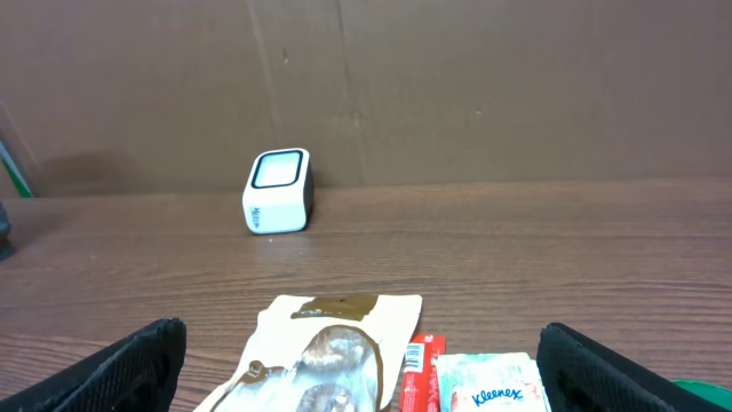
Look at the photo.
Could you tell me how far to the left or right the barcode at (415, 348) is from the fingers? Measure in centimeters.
4 cm to the right

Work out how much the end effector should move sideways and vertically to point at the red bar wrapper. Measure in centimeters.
4 cm to the right / 17 cm down

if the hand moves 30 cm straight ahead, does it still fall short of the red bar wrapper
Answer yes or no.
no

